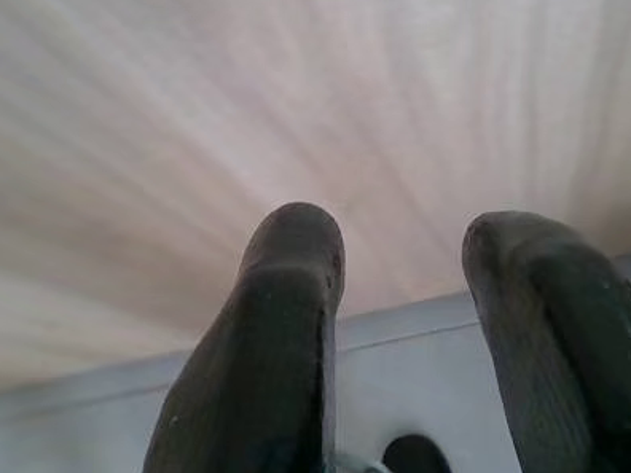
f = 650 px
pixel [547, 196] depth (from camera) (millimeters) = 382
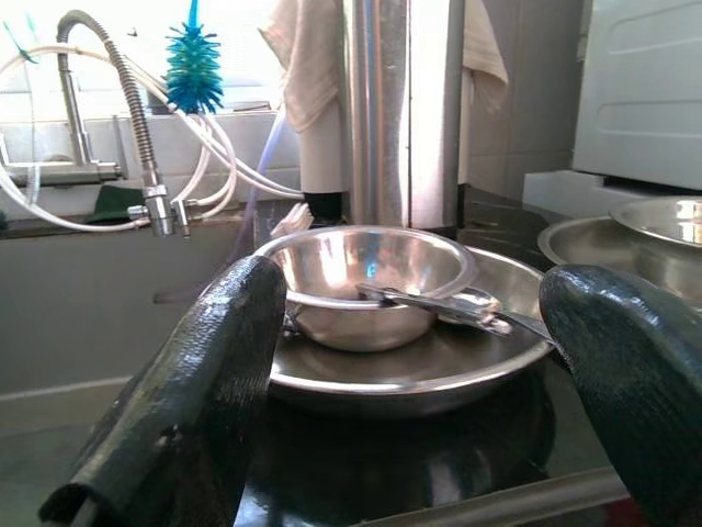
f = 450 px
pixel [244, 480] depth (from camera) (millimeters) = 71
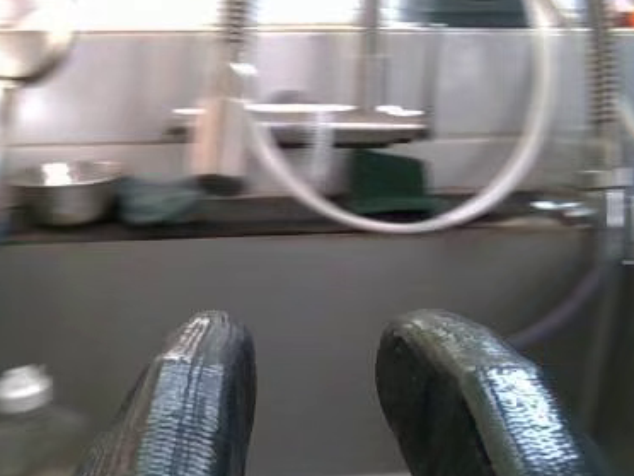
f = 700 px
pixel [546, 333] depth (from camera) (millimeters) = 537
